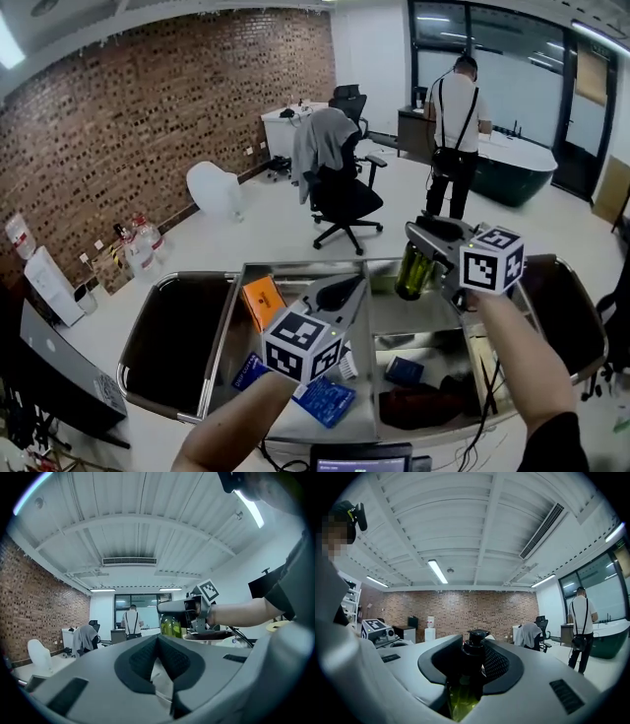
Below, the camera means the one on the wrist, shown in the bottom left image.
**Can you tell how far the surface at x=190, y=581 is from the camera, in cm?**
492.9 centimetres

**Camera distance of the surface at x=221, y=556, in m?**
2.380 metres

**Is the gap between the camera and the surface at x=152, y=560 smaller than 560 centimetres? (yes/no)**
Yes

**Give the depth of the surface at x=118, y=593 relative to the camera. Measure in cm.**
499.3 centimetres

